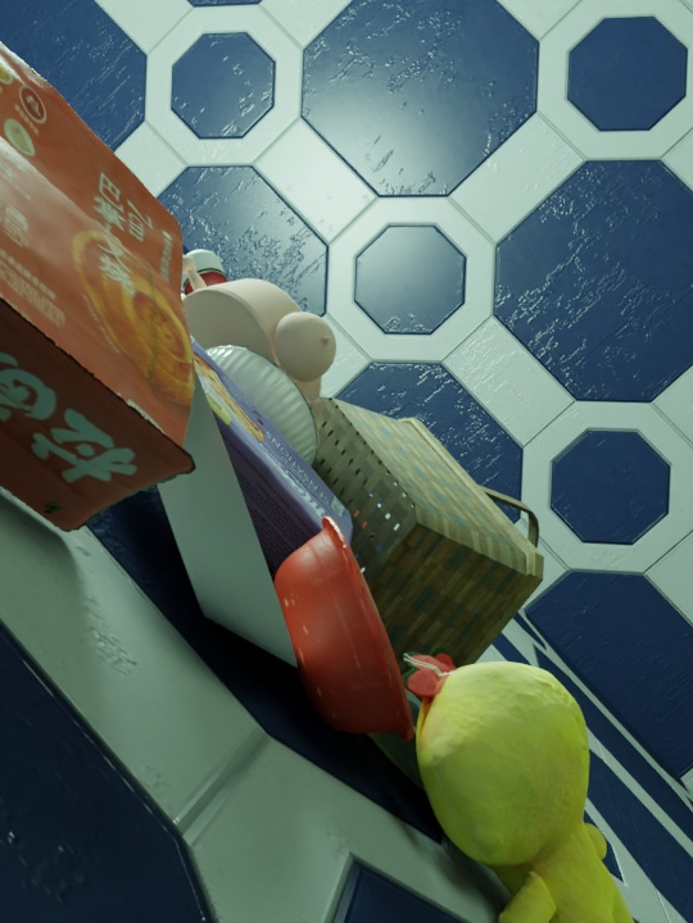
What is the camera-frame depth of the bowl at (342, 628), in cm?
64.8
